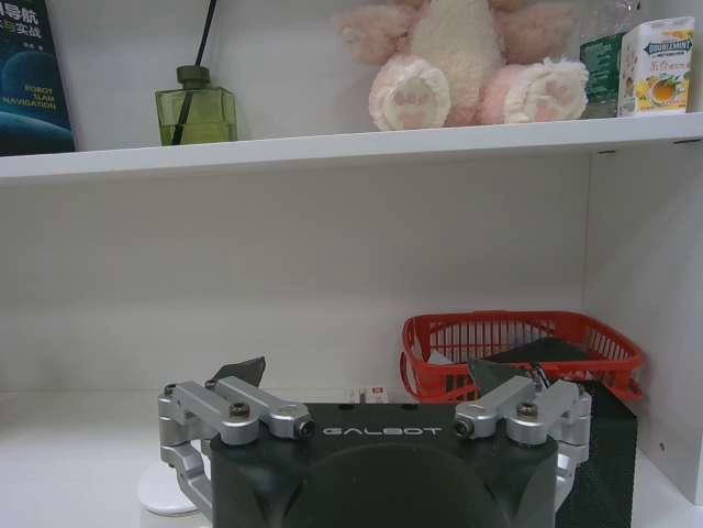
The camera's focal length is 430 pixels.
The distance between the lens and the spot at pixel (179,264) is 25.0 inches.
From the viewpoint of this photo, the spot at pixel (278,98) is 22.7 inches away.
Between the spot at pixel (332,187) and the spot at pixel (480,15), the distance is 10.5 inches.
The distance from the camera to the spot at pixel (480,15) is 17.4 inches.
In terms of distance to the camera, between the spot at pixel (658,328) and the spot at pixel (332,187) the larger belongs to the spot at pixel (332,187).
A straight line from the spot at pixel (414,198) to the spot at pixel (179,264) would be 14.0 inches long.
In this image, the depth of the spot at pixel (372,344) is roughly 24.9 inches.
